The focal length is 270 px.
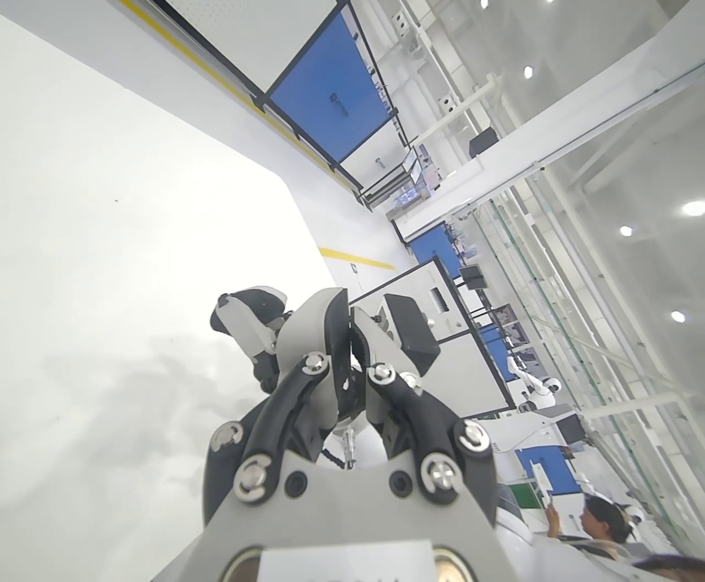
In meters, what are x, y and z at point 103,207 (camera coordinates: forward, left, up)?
(0.268, 0.263, 0.108)

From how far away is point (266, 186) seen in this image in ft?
1.901

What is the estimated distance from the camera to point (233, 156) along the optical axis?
1.689ft

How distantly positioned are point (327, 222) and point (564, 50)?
293.7cm

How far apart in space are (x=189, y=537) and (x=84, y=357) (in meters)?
0.179

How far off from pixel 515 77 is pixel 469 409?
4.174m

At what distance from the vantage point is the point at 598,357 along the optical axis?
366.2cm

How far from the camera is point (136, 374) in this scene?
23.5 cm

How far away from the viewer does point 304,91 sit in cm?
212.8

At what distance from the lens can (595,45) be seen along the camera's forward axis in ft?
6.623

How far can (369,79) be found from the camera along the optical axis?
2.205 metres

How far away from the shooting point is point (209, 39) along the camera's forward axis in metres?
1.580

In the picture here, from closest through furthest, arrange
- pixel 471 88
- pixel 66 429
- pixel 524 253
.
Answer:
pixel 66 429, pixel 471 88, pixel 524 253

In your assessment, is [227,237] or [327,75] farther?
[327,75]

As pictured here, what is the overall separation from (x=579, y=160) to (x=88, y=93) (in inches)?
172.49

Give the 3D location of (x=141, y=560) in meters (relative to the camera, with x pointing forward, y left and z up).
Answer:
(0.179, 0.155, -0.195)

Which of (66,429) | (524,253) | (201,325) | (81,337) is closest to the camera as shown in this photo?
(66,429)

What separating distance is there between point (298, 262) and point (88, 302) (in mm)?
378

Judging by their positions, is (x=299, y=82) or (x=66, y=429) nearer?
(x=66, y=429)

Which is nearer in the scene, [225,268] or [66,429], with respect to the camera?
[66,429]

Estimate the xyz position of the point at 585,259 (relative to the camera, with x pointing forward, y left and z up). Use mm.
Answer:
(3365, -3301, 641)

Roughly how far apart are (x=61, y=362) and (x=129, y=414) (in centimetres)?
6.7

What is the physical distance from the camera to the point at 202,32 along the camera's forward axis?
1.525 m
